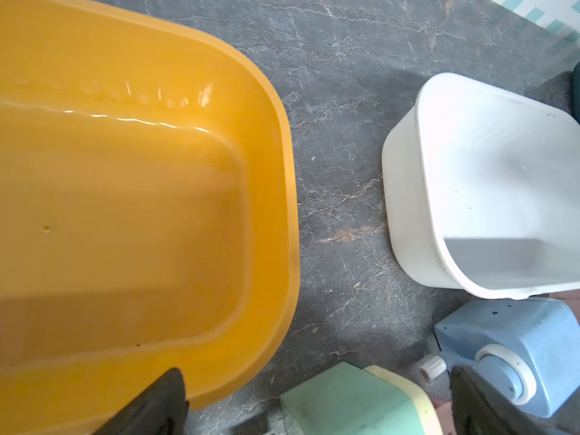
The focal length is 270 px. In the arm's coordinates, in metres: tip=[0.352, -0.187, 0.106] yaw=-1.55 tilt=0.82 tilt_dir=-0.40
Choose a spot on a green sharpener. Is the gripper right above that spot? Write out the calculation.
Green sharpener: pixel (360, 420)
Spot straight below the gripper: (259, 351)
Gap right in the picture: about 0.032 m
Gap up in the picture: about -0.022 m
Picture right, in the arm's axes = (cos(yaw), sin(yaw)) = (cos(-1.55), sin(-1.55)) = (0.021, -1.000)
Picture up, in the arm's axes = (-sin(yaw), cos(yaw)) = (1.000, 0.021)
Move = gap right * picture right + gap up * picture up = 0.032 * (0.021, -1.000) + (-0.022) * (1.000, 0.021) = (-0.021, -0.032) m
Target = tip + move = (0.352, -0.187) + (-0.021, -0.032) = (0.331, -0.219) m
Length of the move = sqrt((-0.021)^2 + (-0.032)^2) = 0.038 m
Lined up (within 0.02 m)? 0.038 >= 0.02, so no
